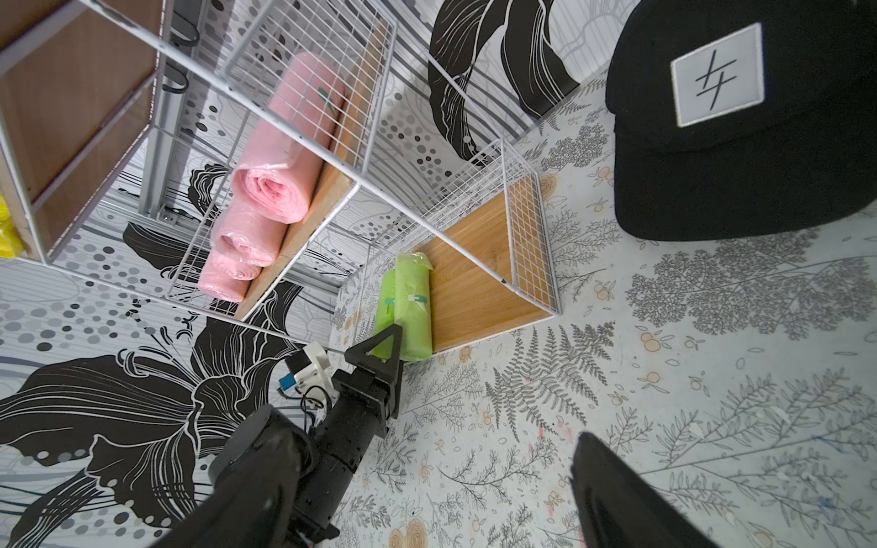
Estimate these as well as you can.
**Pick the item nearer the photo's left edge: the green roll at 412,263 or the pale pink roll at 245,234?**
the pale pink roll

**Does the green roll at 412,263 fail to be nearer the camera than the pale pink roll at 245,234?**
yes

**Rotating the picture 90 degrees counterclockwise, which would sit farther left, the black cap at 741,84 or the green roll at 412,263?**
the black cap

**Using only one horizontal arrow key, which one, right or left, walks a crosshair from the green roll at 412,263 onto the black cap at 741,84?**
right

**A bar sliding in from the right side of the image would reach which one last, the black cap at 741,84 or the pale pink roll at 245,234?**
the pale pink roll

